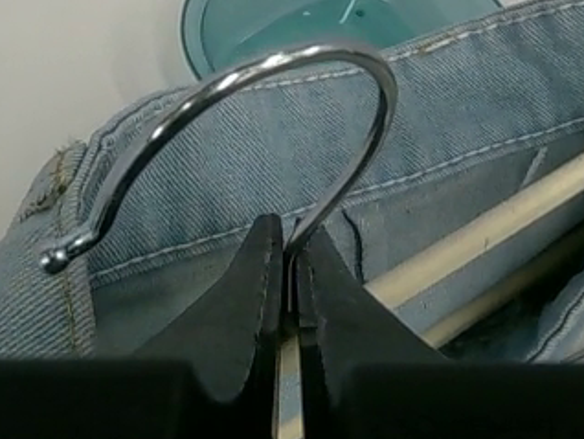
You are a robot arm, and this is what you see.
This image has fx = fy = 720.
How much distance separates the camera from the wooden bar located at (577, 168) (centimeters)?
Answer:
It's 17.5 centimetres away.
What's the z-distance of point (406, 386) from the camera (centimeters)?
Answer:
Looks like 3.5 centimetres.
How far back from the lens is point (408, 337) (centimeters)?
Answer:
About 8.8 centimetres from the camera.
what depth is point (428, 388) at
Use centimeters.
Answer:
That's 3.4 centimetres.
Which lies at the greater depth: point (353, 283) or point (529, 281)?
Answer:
It's point (529, 281).
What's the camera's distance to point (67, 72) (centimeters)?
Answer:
Maybe 58.2 centimetres.
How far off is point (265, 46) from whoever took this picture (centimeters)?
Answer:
The camera is 61.5 centimetres from point (265, 46).
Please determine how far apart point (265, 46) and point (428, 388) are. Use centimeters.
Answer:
It's about 60.3 centimetres.
